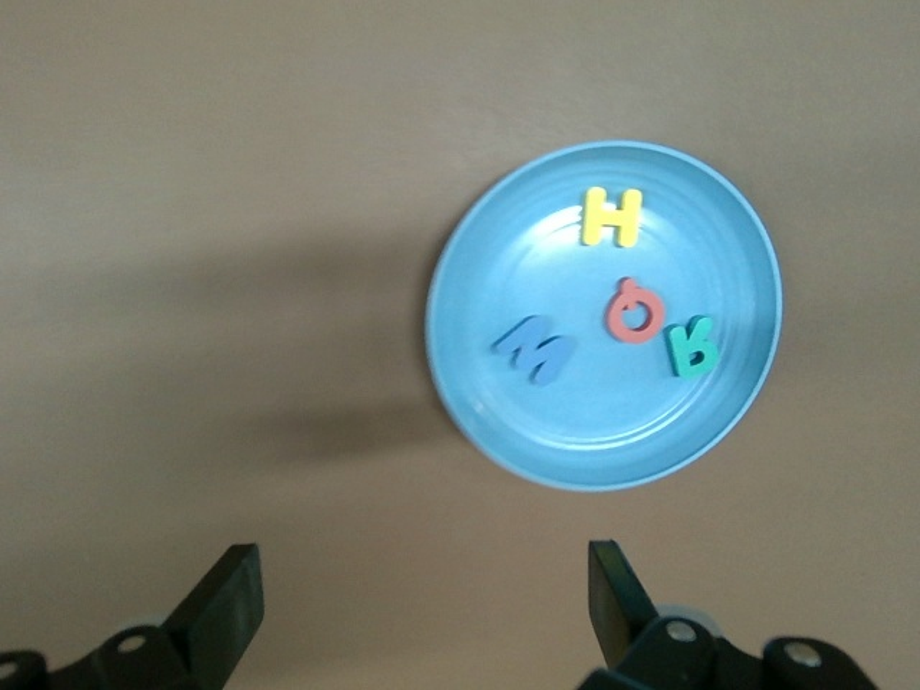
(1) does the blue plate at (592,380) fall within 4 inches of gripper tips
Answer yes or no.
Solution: no
